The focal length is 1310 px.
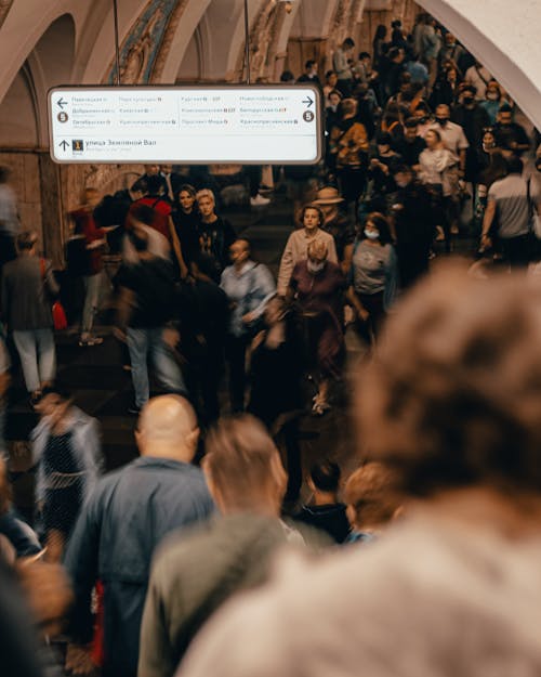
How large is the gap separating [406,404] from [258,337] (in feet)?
19.3

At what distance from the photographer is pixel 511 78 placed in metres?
6.44

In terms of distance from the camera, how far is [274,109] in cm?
952

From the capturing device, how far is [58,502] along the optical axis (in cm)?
564

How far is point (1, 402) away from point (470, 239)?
8678mm

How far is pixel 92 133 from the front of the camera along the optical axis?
9.89 meters

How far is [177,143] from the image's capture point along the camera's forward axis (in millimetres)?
9812

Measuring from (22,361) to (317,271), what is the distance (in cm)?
220

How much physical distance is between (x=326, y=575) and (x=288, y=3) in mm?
18975

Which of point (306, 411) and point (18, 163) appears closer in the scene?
point (306, 411)

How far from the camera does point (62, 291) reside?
37.4 ft

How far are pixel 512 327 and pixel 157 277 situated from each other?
700cm

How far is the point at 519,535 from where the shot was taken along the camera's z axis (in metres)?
0.98

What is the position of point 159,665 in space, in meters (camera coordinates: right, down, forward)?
(-0.21, 0.61, 2.43)

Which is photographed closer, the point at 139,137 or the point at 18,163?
the point at 139,137

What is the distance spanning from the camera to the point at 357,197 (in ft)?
48.1

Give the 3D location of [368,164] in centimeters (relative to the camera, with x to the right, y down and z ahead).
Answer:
(109, -194, 1463)

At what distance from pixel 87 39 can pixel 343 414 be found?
22.5 ft

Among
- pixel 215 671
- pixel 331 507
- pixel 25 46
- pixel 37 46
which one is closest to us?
pixel 215 671

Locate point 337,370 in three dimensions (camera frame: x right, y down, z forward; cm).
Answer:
(43, 21, 848)

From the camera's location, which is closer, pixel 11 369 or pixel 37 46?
pixel 11 369

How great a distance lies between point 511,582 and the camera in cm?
91

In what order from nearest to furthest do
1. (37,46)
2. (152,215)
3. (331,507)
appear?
1. (331,507)
2. (152,215)
3. (37,46)
